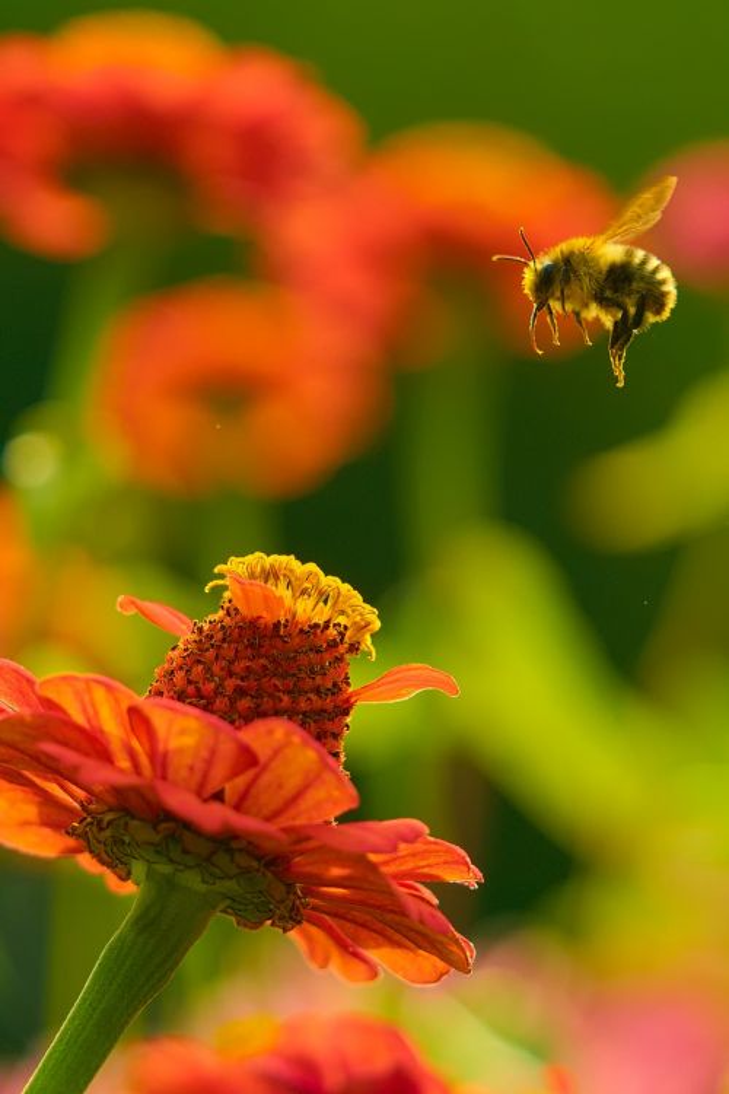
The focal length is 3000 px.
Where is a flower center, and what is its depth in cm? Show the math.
Pixel: (194, 864)
Edges: (80, 820), (302, 908)
Apparent span = √((302 - 80)² + (908 - 820)²) = 239 px
Physical span ≈ 1.8 cm
Distance from the camera = focal length · physical span / apparent span = 3000 · 1.8 / 239 = 22.6 cm
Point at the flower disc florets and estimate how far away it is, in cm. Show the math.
Pixel: (274, 649)
Edges: (155, 676), (376, 626)
Apparent span = √((376 - 155)² + (676 - 626)²) = 227 px
Physical span ≈ 1.8 cm
Distance from the camera = focal length · physical span / apparent span = 3000 · 1.8 / 227 = 23.8 cm
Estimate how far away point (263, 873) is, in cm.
23.0
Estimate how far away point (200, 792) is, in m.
0.219
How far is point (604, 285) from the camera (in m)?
0.333
